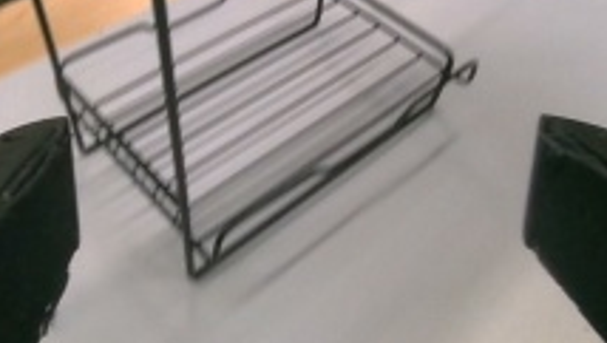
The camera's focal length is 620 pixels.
- What's the distance to the surface at (597, 259) from the camera position?
- 3.3 inches.
- The surface at (97, 316) and the surface at (259, 216): how much farther off is the second one?
- 1.8 inches.
- Could you figure out which of the surface at (131, 165) and the surface at (557, 94) is farther away?
- The surface at (557, 94).
- What distance separates the surface at (259, 216) from the surface at (597, 259)?
- 10.5 inches.
- From this vantage point, how far off is the surface at (506, 202)?
- 14.4 inches.
- the camera and the surface at (285, 165) less than 20 inches apart?
- Yes.
- For the log: distance between the surface at (131, 165) and the surface at (557, 94)?
- 11.2 inches.
